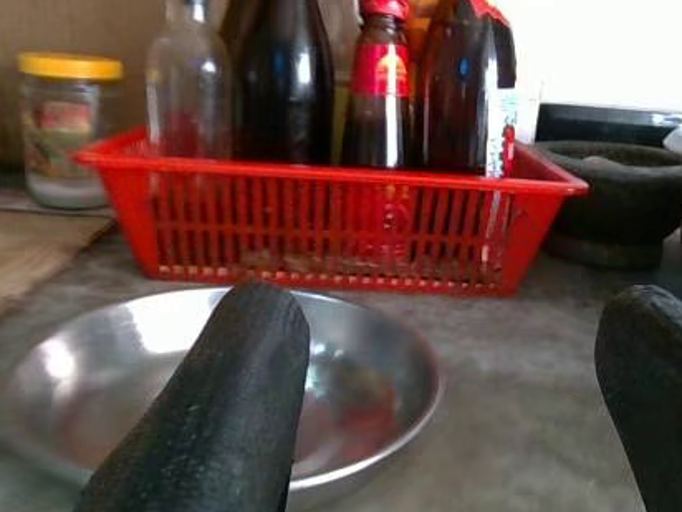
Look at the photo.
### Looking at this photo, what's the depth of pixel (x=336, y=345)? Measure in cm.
32.6 centimeters

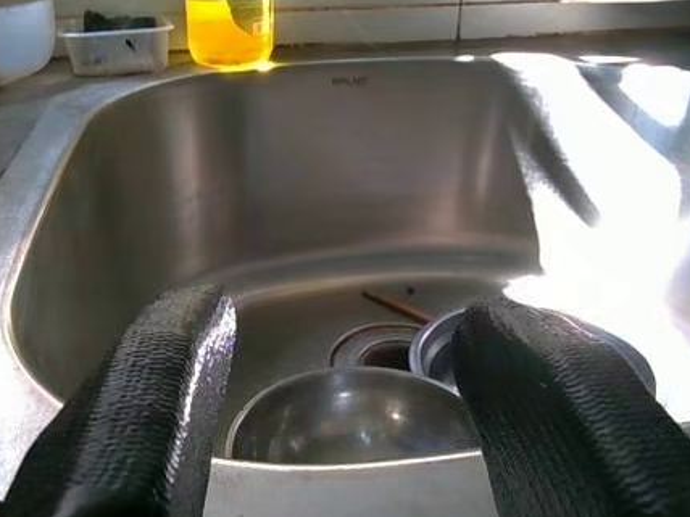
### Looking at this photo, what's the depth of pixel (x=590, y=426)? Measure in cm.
6.7 centimeters

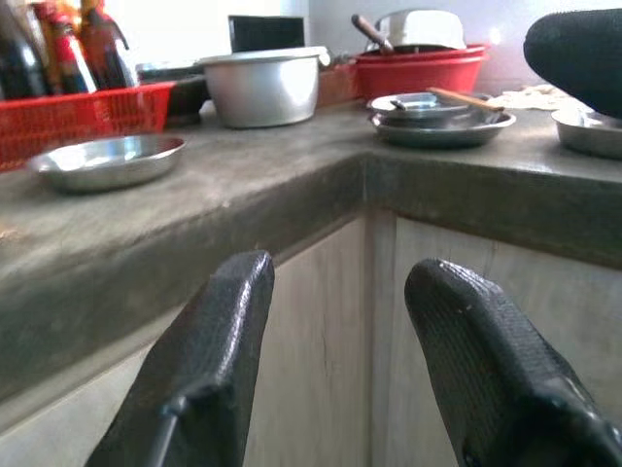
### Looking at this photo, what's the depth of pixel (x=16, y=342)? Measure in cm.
24.8 centimeters

